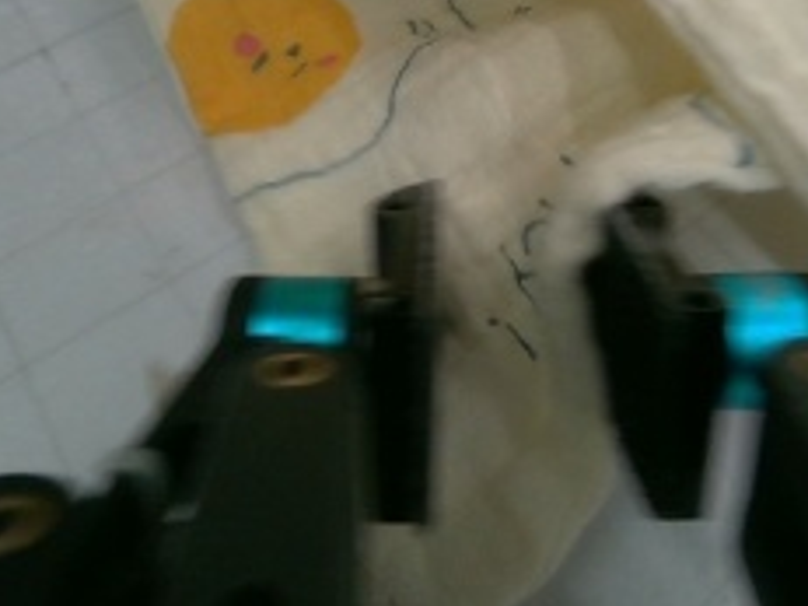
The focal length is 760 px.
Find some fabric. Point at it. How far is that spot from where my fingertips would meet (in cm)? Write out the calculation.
Where the fingertips would meet: at (493, 264), depth ≈ 11.2 cm
Fabric: at (410, 36), depth ≈ 12.7 cm
Forward = object depth - fingertip depth = 12.7 - 11.2 = 1.5 cm
Right of the fingertips ≈ -1.3 cm
Down from the fingertips ≈ -3.7 cm
Straight-line distance = √(forward² + right² + down²) = √(1.5² + (-1.3)² + (-3.7)²) = 4.2 cm
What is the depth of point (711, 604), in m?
0.090
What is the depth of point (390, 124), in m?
0.112
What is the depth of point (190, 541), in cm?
5.1
